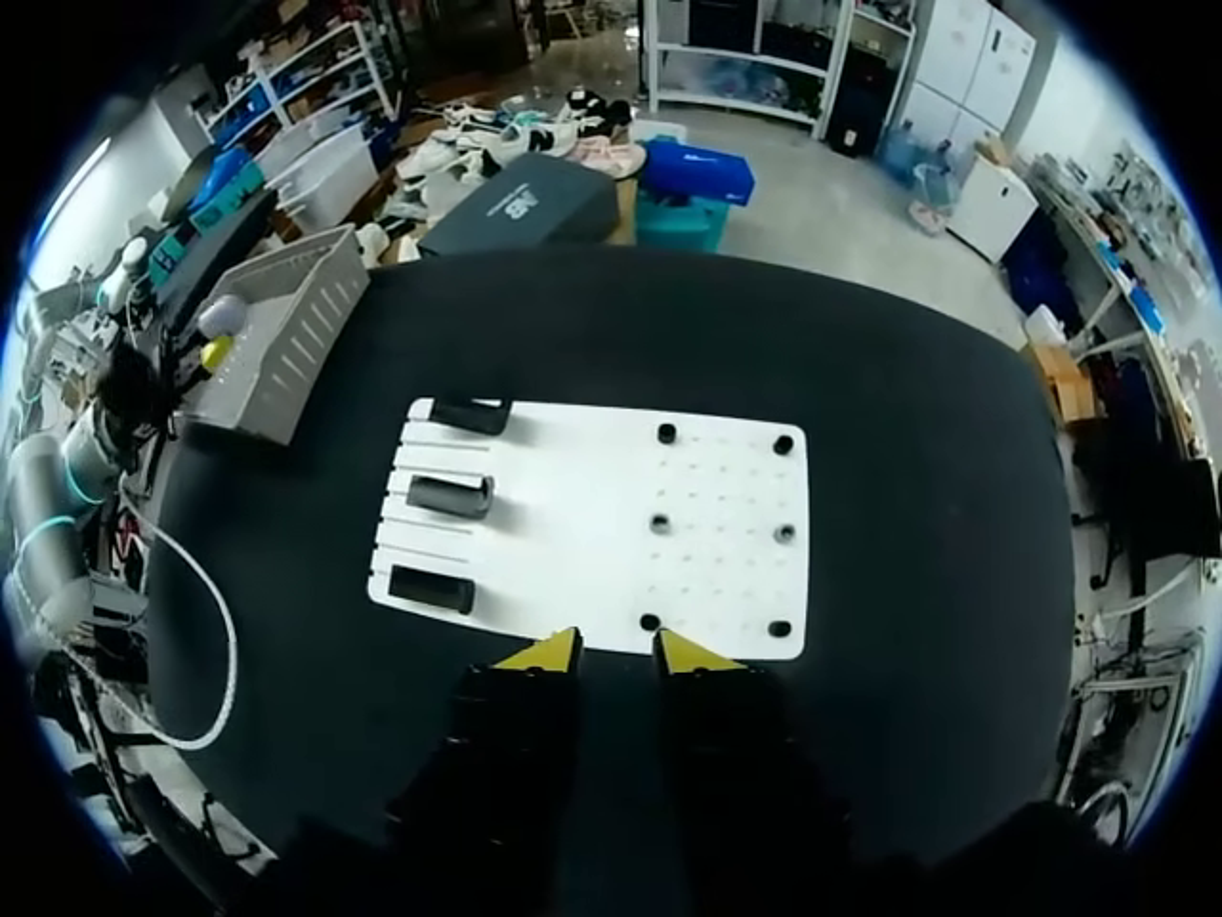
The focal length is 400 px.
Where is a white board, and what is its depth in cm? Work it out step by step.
Pixel: (566, 553)
Endpoints: (584, 645), (600, 407)
Apparent size = √((600 - 584)² + (645 - 407)²) = 239 px
Real size ≈ 15.8 cm
Distance from the camera = focal length · real size / apparent size = 400 · 15.8 / 239 = 26.4 cm
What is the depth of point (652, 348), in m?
0.301
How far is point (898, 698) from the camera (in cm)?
20.6
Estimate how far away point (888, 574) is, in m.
0.235
